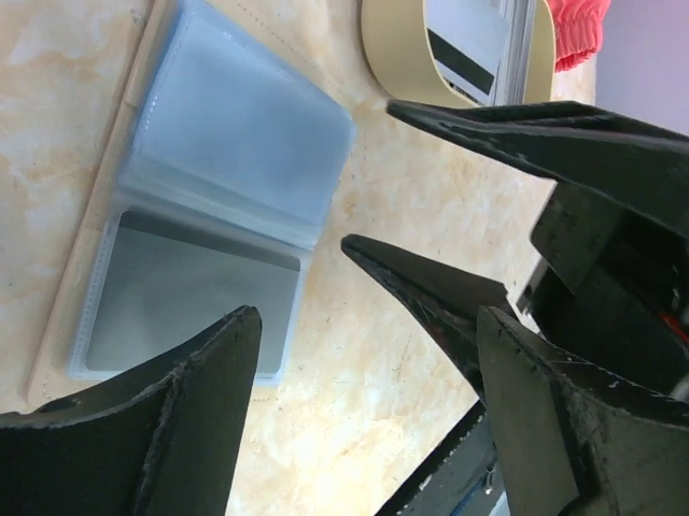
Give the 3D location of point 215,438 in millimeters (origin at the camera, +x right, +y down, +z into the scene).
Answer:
(-29, 41, 107)

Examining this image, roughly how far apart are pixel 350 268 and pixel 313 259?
0.029 meters

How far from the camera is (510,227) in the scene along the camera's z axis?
42.9 centimetres

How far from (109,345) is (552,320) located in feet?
0.547

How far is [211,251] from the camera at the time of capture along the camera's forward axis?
7.49 inches

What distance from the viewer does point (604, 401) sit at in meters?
0.073

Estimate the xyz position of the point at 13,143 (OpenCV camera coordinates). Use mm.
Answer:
(-96, -33, 139)

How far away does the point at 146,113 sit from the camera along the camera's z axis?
0.538 feet

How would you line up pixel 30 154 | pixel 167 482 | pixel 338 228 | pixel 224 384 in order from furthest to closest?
pixel 338 228, pixel 30 154, pixel 224 384, pixel 167 482

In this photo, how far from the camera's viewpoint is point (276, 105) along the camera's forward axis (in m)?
0.199

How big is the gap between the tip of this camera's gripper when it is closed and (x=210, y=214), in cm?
8.1

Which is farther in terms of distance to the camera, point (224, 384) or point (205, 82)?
point (205, 82)

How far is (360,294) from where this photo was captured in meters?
0.269

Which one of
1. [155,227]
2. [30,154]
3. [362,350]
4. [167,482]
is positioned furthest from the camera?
[362,350]

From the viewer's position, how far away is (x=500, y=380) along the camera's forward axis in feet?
0.394

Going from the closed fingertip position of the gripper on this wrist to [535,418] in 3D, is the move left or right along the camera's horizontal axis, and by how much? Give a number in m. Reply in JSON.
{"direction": "right", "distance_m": 0.032}

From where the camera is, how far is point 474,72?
26.2cm

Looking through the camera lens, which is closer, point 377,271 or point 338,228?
point 377,271

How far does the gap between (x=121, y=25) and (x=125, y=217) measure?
64mm

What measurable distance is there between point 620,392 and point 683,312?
63 mm

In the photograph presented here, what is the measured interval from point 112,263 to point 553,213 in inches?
6.64

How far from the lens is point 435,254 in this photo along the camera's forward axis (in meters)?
0.329

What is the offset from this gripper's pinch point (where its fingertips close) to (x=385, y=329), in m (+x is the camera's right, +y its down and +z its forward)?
(0.019, 0.026, 0.144)

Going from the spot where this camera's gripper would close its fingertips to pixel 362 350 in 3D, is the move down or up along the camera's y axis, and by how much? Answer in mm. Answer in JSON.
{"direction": "down", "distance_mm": 36}

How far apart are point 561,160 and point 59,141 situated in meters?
0.153

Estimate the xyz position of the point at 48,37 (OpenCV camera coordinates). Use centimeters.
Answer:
(-8.8, -6.6, 14.2)
